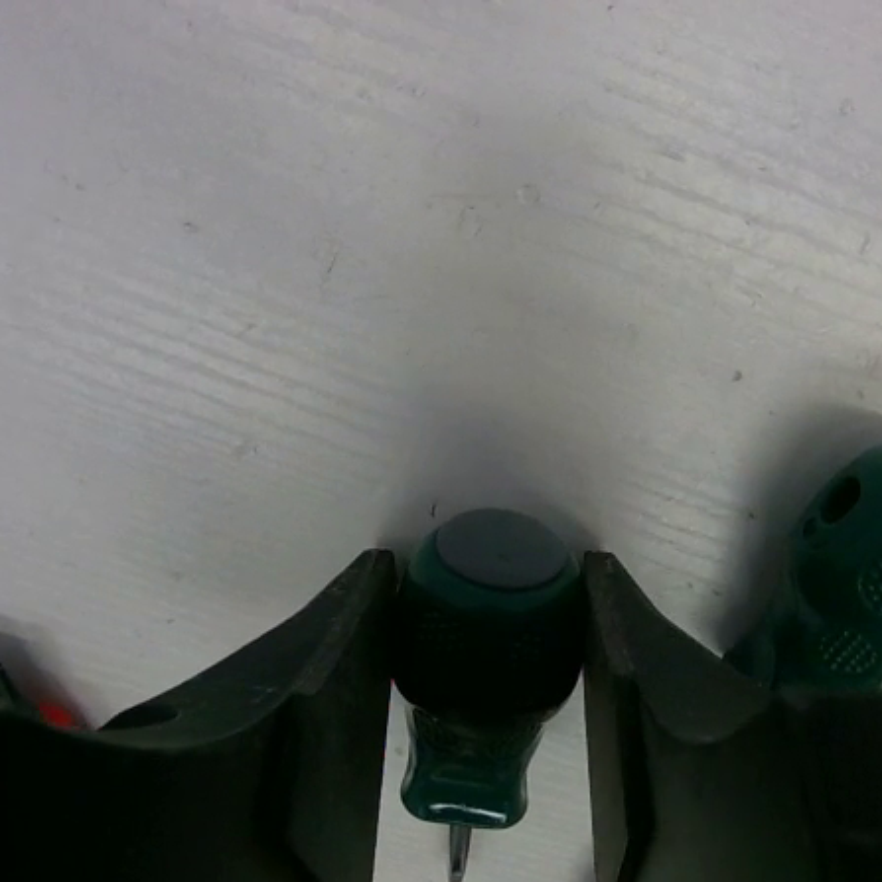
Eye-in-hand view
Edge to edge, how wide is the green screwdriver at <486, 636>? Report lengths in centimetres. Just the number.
2.6
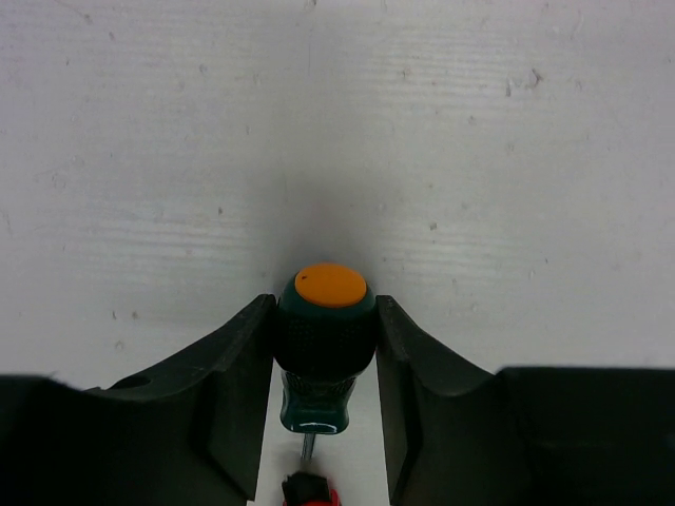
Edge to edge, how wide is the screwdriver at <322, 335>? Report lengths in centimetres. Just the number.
2.9
